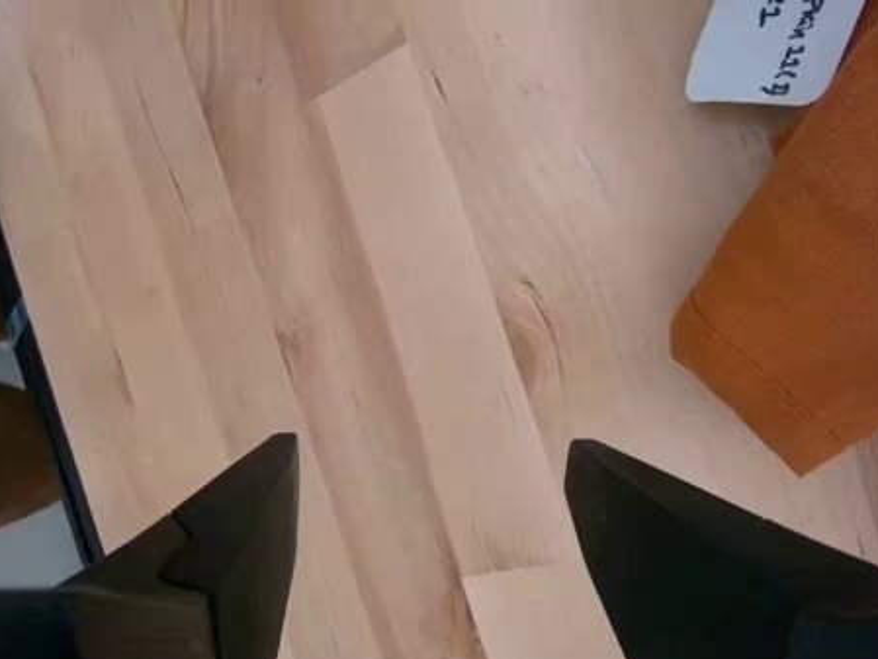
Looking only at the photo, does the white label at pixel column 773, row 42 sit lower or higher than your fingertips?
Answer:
In the photo, the white label at pixel column 773, row 42 appears higher than the fingertips.
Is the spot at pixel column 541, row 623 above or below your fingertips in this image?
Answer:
In the image, the spot at pixel column 541, row 623 is below the fingertips.
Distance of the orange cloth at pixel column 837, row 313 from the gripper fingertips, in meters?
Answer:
It measures 0.116m.
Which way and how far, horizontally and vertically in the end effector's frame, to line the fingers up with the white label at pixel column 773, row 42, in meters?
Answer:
Move the gripper 0.096m right and 0.075m up.
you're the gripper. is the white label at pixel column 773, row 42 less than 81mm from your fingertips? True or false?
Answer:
False.
